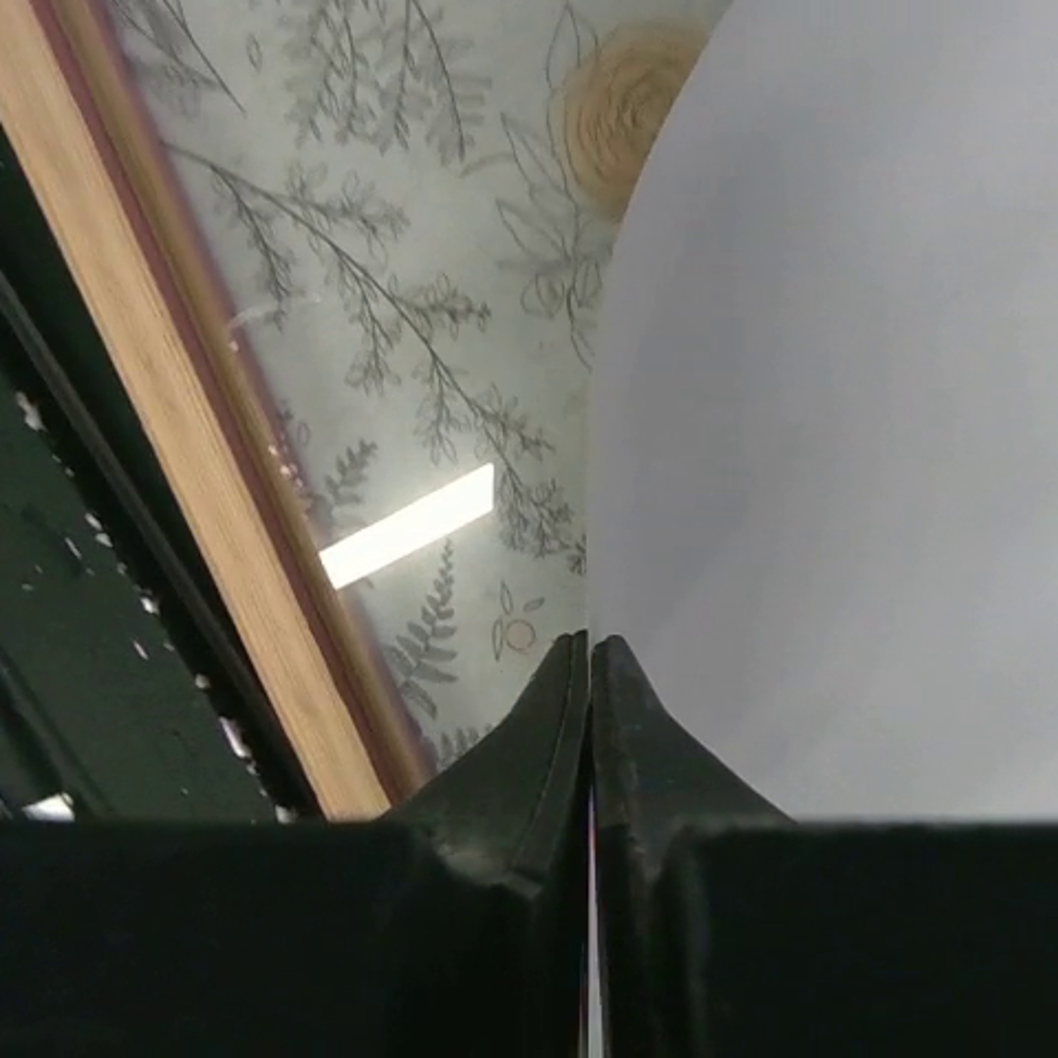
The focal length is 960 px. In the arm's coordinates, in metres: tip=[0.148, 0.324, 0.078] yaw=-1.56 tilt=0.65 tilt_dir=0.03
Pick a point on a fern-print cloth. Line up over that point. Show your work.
Fern-print cloth: at (408, 236)
Going straight down, the gripper lands at: (599, 554)
Error right in the image ≈ -0.041 m
Error up in the image ≈ 0.069 m
Image right, in the arm's axes = (cos(yaw), sin(yaw)) = (cos(-1.56), sin(-1.56)) = (0.011, -1.000)
Image up, in the arm's axes = (-sin(yaw), cos(yaw)) = (1.000, 0.011)
Move = error right × image right + error up × image up = -0.041 × (0.011, -1.000) + 0.069 × (1.000, 0.011) = (0.069, 0.042) m
Goal = tip + move = (0.148, 0.324) + (0.069, 0.042) = (0.217, 0.366) m
Length of the move = √(0.069² + 0.042²) = 0.081 m
Lined up before the move (within 0.02 m)? 0.081 ≥ 0.02, so no
